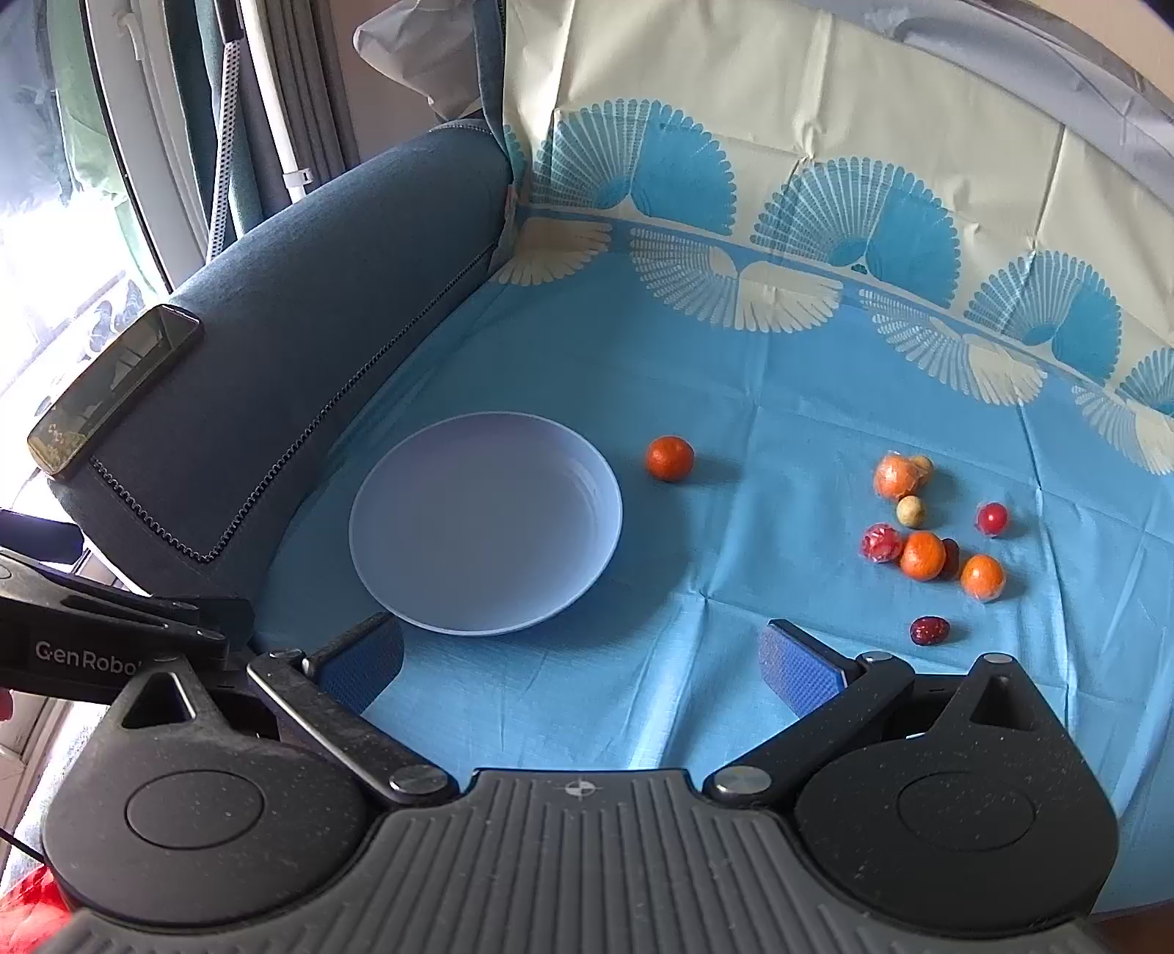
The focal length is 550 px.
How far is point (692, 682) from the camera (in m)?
0.33
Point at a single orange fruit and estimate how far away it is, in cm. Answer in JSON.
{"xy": [670, 458], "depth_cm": 42.3}
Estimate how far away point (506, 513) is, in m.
0.41
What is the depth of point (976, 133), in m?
0.41
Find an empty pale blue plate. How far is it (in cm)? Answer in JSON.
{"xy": [483, 525], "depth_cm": 39.9}
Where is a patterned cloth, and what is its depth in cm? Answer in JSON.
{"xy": [843, 219], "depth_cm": 55.1}
